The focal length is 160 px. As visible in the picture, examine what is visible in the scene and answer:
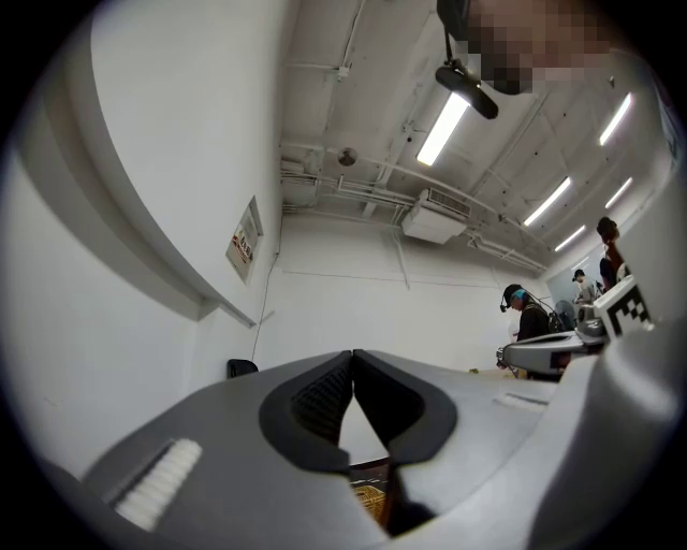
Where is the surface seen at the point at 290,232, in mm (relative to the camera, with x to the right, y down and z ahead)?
(-724, -518, 2042)

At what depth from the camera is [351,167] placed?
70.97 inches

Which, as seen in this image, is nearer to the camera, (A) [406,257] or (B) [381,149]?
(B) [381,149]

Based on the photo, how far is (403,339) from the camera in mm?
1664

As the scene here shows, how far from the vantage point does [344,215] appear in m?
2.246

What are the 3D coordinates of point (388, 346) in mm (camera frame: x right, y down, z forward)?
(455, 795, 1592)

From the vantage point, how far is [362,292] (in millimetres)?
1865

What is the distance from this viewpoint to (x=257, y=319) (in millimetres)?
1329

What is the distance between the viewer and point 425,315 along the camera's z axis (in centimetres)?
188.9

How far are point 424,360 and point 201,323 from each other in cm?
203.4

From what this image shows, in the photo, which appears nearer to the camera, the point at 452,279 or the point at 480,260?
the point at 452,279

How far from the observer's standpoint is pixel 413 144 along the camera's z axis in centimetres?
163.5

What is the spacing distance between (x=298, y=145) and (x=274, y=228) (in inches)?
35.98

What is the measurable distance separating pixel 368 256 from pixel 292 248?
100.2cm

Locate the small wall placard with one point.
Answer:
(244, 239)

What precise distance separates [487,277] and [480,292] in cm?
63.1

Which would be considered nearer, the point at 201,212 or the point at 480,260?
the point at 201,212

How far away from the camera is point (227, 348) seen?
0.857 m
